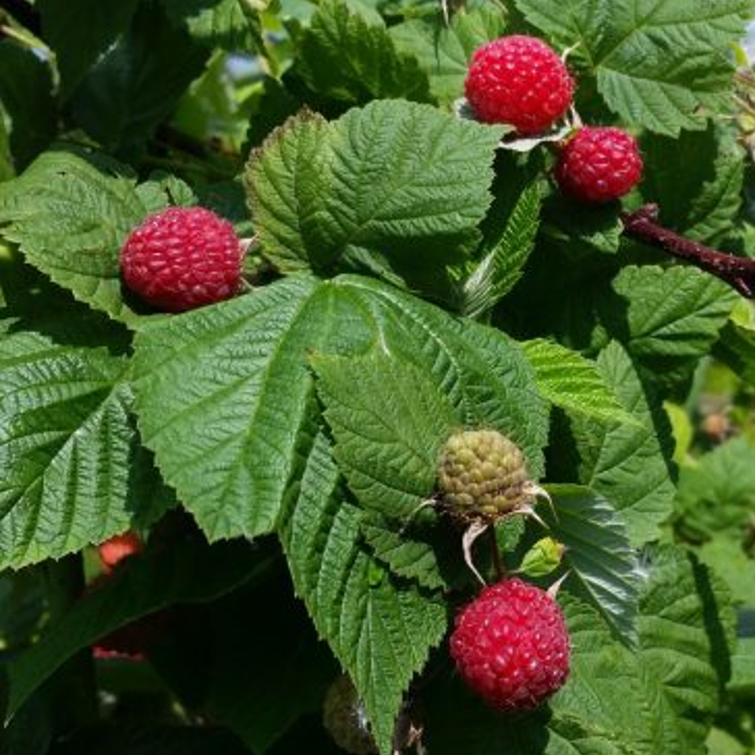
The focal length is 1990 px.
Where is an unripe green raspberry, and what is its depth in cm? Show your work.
Position in the image: (482, 476)
Endpoints: (451, 436), (511, 513)
Apparent size = √((511 − 451)² + (513 − 436)²) = 98 px
Real size ≈ 1.5 cm
Depth = focal length × real size / apparent size = 1990 × 1.5 / 98 = 30.5 cm
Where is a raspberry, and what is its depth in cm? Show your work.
Position in the image: (511, 646)
Endpoints: (500, 581), (523, 708)
Apparent size = √((523 − 500)² + (708 − 581)²) = 129 px
Real size ≈ 2.0 cm
Depth = focal length × real size / apparent size = 1990 × 2.0 / 129 = 30.9 cm
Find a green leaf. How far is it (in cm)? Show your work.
Position in the image: (239, 397)
Endpoints: (187, 507), (297, 276)
Apparent size = √((297 − 187)² + (507 − 276)²) = 256 px
Real size ≈ 4.0 cm
Depth = focal length × real size / apparent size = 1990 × 4.0 / 256 = 31.1 cm
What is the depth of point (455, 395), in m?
0.323
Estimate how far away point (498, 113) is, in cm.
35.0
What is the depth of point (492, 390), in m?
0.323
